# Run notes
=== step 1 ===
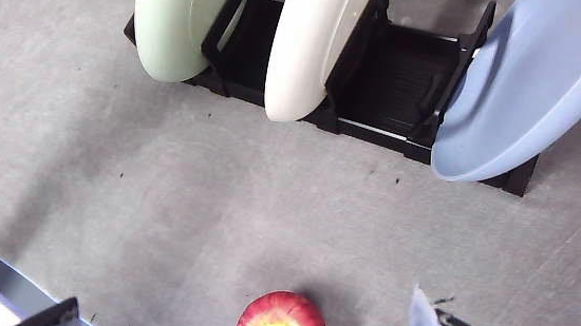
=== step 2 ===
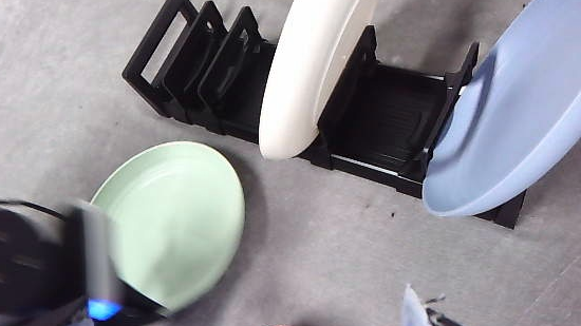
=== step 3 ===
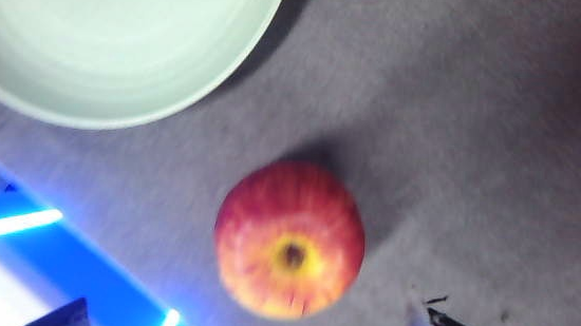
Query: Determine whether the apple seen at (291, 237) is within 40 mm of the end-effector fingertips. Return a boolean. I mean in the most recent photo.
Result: false
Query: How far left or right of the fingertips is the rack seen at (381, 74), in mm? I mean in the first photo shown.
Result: right: 125 mm
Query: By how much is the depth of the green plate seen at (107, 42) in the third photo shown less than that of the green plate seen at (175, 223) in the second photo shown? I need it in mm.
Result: 261 mm
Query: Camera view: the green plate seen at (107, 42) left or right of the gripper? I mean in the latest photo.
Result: left
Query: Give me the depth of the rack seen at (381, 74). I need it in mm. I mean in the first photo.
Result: about 456 mm
